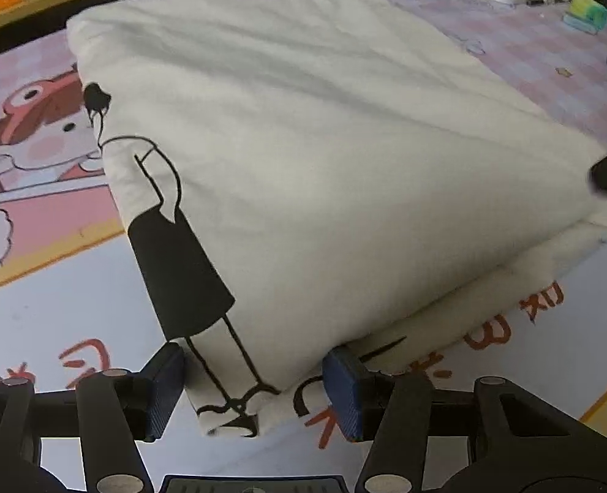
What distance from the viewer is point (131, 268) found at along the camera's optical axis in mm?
206

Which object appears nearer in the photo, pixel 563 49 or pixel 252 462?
pixel 252 462

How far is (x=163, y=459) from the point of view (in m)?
0.15

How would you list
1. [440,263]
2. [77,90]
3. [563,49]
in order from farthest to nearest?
1. [563,49]
2. [77,90]
3. [440,263]

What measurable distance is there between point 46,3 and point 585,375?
22.21 inches

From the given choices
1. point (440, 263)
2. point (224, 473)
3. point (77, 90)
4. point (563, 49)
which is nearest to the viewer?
point (224, 473)

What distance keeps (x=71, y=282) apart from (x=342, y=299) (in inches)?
5.15

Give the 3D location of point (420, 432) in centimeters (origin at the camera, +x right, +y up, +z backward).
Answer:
(2.2, -3.4, -7.7)

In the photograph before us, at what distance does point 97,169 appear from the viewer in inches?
9.95

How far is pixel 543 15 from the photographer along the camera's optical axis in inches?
16.39

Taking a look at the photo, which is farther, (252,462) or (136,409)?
(252,462)

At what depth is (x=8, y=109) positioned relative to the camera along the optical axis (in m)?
0.31

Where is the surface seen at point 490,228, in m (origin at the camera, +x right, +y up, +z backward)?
(0.079, 0.007, -0.183)

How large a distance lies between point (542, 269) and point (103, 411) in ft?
0.63

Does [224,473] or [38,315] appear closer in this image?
[224,473]

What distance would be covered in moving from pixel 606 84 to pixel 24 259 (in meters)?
0.46

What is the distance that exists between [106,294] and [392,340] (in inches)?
5.03

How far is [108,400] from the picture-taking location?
0.277ft

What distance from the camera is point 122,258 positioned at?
209 mm

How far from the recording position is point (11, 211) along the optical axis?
9.15 inches

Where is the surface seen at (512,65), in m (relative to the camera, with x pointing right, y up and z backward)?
(0.179, 0.149, -0.335)

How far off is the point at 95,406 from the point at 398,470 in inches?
2.33

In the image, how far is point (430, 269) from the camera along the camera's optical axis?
0.17 metres
